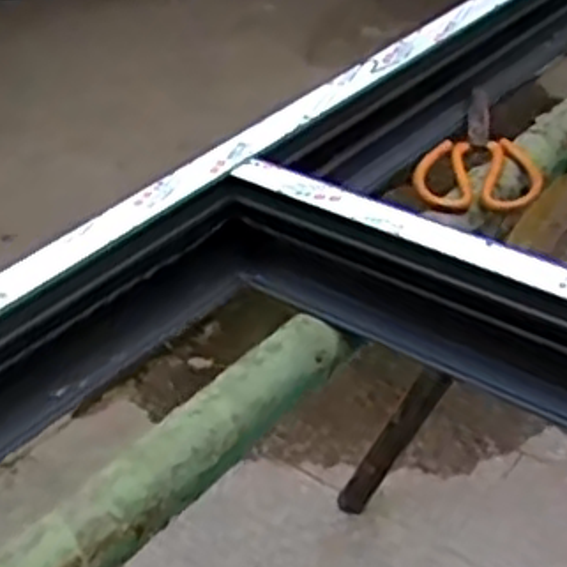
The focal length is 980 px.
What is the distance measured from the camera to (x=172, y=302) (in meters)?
0.695

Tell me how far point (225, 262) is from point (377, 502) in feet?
4.473

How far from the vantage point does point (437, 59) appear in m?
0.865

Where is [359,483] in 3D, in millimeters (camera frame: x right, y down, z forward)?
(144, 372, 1842)

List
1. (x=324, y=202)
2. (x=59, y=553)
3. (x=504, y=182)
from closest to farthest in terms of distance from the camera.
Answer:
(x=59, y=553) < (x=324, y=202) < (x=504, y=182)

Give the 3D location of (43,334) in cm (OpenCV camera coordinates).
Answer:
(-14.2, 3.0, 61.6)

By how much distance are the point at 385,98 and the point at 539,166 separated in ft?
0.478

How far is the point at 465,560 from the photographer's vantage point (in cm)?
182.3

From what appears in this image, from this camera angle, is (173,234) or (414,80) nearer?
(173,234)

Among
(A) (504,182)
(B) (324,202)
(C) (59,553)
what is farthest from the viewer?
(A) (504,182)

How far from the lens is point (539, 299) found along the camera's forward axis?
0.562m

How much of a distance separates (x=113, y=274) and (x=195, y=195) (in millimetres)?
85

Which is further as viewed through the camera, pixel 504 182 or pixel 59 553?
pixel 504 182

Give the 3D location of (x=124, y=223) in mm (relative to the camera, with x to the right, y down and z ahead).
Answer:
(-103, -40, 663)

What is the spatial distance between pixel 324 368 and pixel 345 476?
1.415 meters

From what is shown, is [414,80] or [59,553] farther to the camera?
[414,80]

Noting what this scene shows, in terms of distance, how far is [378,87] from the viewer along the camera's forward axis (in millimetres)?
819

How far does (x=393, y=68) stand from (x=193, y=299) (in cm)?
27.0

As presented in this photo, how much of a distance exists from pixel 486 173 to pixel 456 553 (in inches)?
47.82

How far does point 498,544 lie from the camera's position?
1.851 metres

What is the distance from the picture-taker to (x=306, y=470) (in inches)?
81.38

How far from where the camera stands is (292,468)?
2.072m

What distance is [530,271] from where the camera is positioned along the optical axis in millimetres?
563
